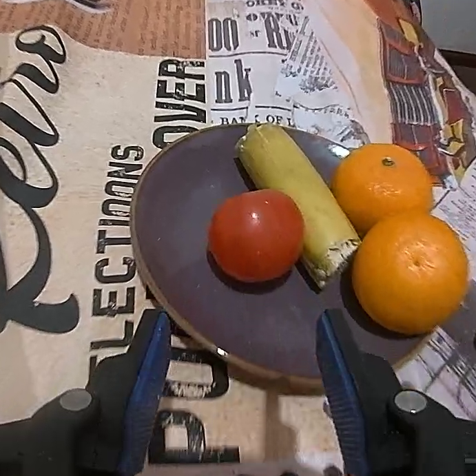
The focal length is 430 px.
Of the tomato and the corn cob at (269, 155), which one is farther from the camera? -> the corn cob
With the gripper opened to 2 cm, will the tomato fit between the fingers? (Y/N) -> N
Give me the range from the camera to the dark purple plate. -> about 20.7 cm
